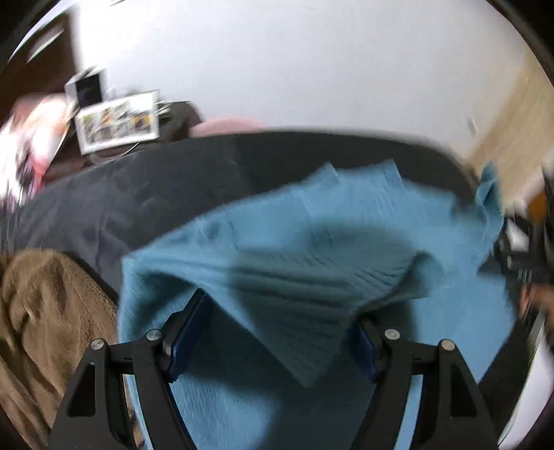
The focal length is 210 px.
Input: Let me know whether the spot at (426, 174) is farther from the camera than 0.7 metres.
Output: No
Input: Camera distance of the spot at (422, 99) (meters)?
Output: The depth is 0.580 metres.
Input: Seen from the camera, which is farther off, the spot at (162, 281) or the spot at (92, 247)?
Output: It would be the spot at (92, 247).
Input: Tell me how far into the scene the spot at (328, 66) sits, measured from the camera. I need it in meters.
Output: Estimated at 0.539 metres.
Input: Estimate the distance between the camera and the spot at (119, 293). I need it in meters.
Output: Its depth is about 0.136 metres.
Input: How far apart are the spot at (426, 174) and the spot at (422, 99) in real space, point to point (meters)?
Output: Roughly 0.619 metres in a straight line.
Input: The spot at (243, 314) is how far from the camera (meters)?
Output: Maybe 0.120 metres.
